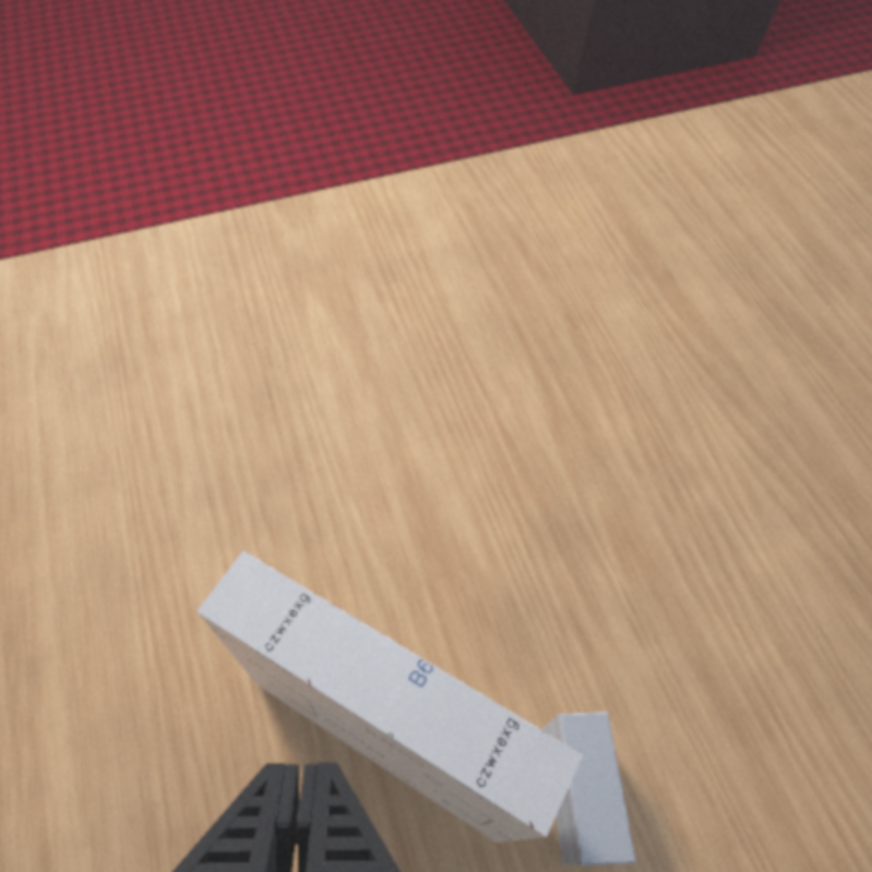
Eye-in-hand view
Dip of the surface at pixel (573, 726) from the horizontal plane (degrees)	1°
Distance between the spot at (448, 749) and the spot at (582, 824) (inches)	4.0 inches
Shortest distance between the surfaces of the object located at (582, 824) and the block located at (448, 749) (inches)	0.5 inches
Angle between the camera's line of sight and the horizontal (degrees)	57°
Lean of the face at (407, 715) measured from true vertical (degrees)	90°
